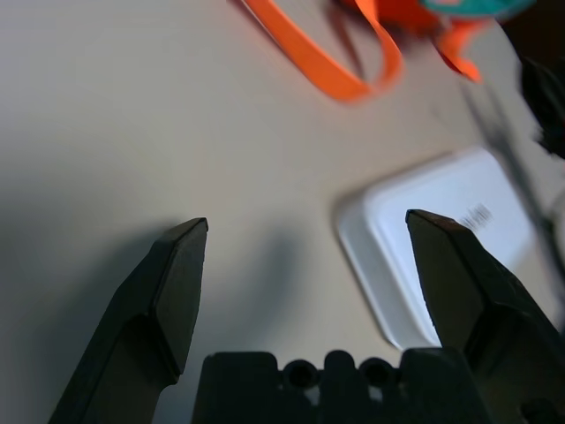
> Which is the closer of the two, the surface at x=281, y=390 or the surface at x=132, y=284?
The surface at x=281, y=390.
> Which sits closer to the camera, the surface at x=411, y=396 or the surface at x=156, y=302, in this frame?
The surface at x=411, y=396.
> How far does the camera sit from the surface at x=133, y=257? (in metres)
About 0.124 m.
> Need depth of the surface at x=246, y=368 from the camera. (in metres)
About 0.065 m.
